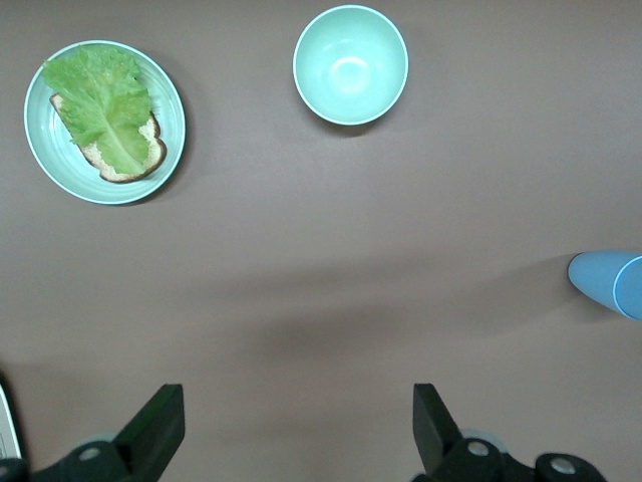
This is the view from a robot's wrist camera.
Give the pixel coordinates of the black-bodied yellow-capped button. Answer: Not visible.
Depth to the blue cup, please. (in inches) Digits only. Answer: 18.0
